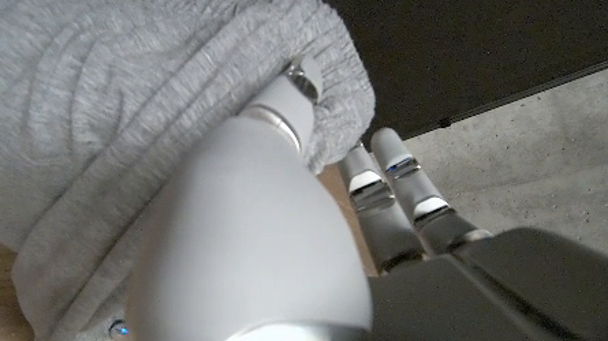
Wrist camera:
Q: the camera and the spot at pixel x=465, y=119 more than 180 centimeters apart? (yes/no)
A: No.
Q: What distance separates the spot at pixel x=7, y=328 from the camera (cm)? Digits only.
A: 18
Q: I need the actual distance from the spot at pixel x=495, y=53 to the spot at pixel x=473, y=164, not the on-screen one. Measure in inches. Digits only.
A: 15
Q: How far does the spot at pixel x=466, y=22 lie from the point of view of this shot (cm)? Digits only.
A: 60
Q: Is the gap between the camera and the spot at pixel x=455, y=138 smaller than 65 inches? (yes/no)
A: Yes.
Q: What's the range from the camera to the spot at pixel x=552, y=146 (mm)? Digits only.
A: 915
